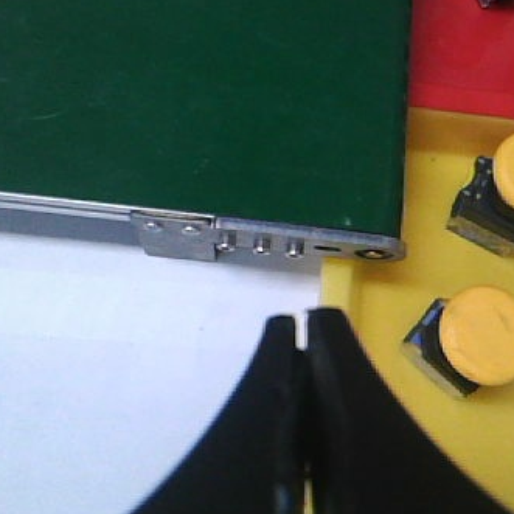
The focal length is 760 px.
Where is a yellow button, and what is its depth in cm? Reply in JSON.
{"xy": [485, 328], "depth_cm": 29.7}
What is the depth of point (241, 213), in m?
0.31
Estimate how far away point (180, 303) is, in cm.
36.6
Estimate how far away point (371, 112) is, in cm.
32.9
